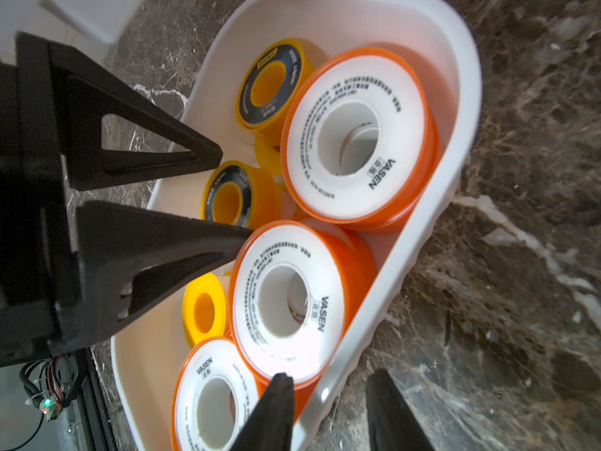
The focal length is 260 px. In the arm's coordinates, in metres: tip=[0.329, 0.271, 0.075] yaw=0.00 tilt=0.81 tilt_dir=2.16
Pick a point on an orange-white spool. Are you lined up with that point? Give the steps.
Orange-white spool: pixel (311, 254)
Where the gripper would land if it went straight down: (334, 382)
Gap right in the image ~ -0.016 m
Gap up in the image ~ 0.045 m
Image right, in the arm's axes = (cos(yaw), sin(yaw)) = (cos(0.00), sin(0.00)) = (1.000, 0.000)
Image up, in the arm's axes = (-sin(yaw), cos(yaw)) = (0.000, 1.000)
Move = gap right * image right + gap up * image up = -0.016 * (1.000, 0.000) + 0.045 * (0.000, 1.000) = (-0.016, 0.045) m
Goal = tip + move = (0.329, 0.271) + (-0.016, 0.045) = (0.313, 0.316) m
Distance to move = sqrt((-0.016)**2 + 0.045**2) = 0.048 m
Lined up (within 0.02 m)? 0.048 >= 0.02, so no
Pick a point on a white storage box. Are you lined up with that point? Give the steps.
White storage box: pixel (418, 28)
Where the gripper would land if it went straight down: (334, 382)
Gap right in the image ~ 0.037 m
Gap up in the image ~ 0.119 m
Image right, in the arm's axes = (cos(yaw), sin(yaw)) = (cos(0.00), sin(0.00)) = (1.000, 0.000)
Image up, in the arm's axes = (-sin(yaw), cos(yaw)) = (0.000, 1.000)
Move = gap right * image right + gap up * image up = 0.037 * (1.000, 0.000) + 0.119 * (0.000, 1.000) = (0.037, 0.119) m
Goal = tip + move = (0.329, 0.271) + (0.037, 0.119) = (0.366, 0.390) m
Distance to move = sqrt(0.037**2 + 0.119**2) = 0.125 m
Lined up (within 0.02 m)? 0.125 >= 0.02, so no
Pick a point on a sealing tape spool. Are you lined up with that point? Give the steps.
Sealing tape spool: pixel (360, 131)
Where the gripper would land if it went straight down: (334, 382)
Gap right in the image ~ 0.006 m
Gap up in the image ~ 0.098 m
Image right, in the arm's axes = (cos(yaw), sin(yaw)) = (cos(0.00), sin(0.00)) = (1.000, 0.000)
Image up, in the arm's axes = (-sin(yaw), cos(yaw)) = (0.000, 1.000)
Move = gap right * image right + gap up * image up = 0.006 * (1.000, 0.000) + 0.098 * (0.000, 1.000) = (0.006, 0.098) m
Goal = tip + move = (0.329, 0.271) + (0.006, 0.098) = (0.335, 0.369) m
Distance to move = sqrt(0.006**2 + 0.098**2) = 0.098 m
Lined up (within 0.02 m)? 0.098 >= 0.02, so no
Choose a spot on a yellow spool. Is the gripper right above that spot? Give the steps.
Yellow spool: pixel (282, 67)
Where the gripper would land if it went straight down: (334, 382)
Gap right in the image ~ -0.040 m
Gap up in the image ~ 0.147 m
Image right, in the arm's axes = (cos(yaw), sin(yaw)) = (cos(0.00), sin(0.00)) = (1.000, 0.000)
Image up, in the arm's axes = (-sin(yaw), cos(yaw)) = (0.000, 1.000)
Move = gap right * image right + gap up * image up = -0.040 * (1.000, 0.000) + 0.147 * (0.000, 1.000) = (-0.040, 0.147) m
Goal = tip + move = (0.329, 0.271) + (-0.040, 0.147) = (0.289, 0.418) m
Distance to move = sqrt((-0.040)**2 + 0.147**2) = 0.152 m
Lined up (within 0.02 m)? 0.152 >= 0.02, so no
